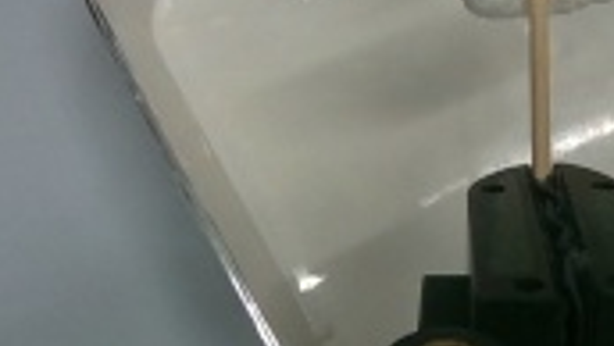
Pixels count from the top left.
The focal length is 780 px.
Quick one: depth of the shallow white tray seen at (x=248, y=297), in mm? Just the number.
124

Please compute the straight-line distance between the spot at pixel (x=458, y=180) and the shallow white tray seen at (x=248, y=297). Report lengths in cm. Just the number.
5.0

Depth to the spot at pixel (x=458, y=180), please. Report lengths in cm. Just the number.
15.1

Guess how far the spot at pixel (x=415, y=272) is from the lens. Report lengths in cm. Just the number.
14.2

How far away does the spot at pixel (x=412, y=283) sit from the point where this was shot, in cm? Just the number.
14.1

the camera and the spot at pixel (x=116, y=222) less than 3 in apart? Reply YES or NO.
NO.

